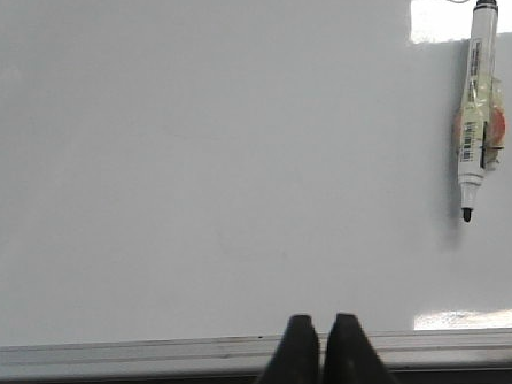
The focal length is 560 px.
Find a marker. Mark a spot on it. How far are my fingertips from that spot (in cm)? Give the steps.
Where the fingertips would meet: pixel (320, 355), depth ≈ 11.6 cm
Marker: pixel (475, 107), depth ≈ 32.9 cm
Ahead = object depth − fingertip depth = 32.9 − 11.6 = 21.3 cm
Right of the fingertips ≈ 8.9 cm
Down from the fingertips ≈ -8.3 cm
Straight-line distance = √(ahead² + right² + down²) = √(21.3² + 8.9² + (-8.3)²) = 24.5 cm
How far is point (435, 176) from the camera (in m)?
0.34
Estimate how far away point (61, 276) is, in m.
0.34
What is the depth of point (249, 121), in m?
0.36
